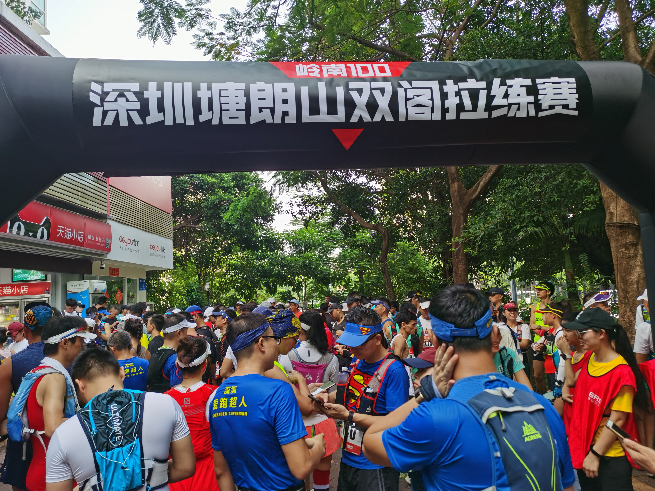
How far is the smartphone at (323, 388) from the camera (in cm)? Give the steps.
Opposite edges: (310, 394), (333, 382)
Actual span across the view ≈ 14.1 cm
Span in the image = √((333 - 310)² + (394 - 382)²) = 26 px
Focal length ≈ 510 px
Depth = focal length · actual span / span in the image = 510 · 14.1 / 26 = 276.6 cm
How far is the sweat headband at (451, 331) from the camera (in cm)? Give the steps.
Opposite edges: (431, 329), (491, 322)
Actual span across the view ≈ 17.2 cm
Span in the image = √((491 - 431)² + (329 - 322)²) = 60 px
Depth = focal length · actual span / span in the image = 510 · 17.2 / 60 = 146.2 cm
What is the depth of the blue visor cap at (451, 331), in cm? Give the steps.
Opposite edges: (431, 328), (491, 322)
Actual span across the view ≈ 17.2 cm
Span in the image = √((491 - 431)² + (328 - 322)²) = 60 px
Depth = focal length · actual span / span in the image = 510 · 17.2 / 60 = 146.2 cm
